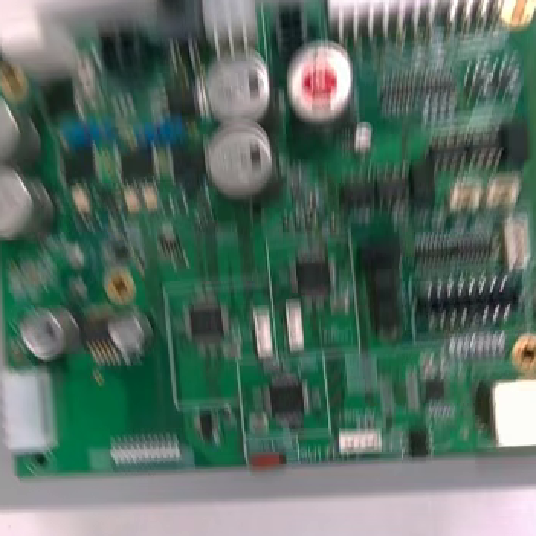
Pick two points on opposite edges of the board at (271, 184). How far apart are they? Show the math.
True size ≈ 12.9 cm
Opposite edges: (255, 28), (302, 462)
Size in pixels = sqrt((302 - 255)^2 + (462 - 28)^2) = 437 px
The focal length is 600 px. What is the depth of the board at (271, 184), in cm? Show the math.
Depth = focal length * true size / size in pixels = 600 * 12.9 / 437 = 17.7 cm
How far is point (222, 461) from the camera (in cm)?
18.5
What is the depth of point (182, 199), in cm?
18.4
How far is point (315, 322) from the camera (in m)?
0.180
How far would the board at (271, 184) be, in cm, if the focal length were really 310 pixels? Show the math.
Depth = focal length * true size / size in pixels = 310 * 12.9 / 437 = 9.2 cm
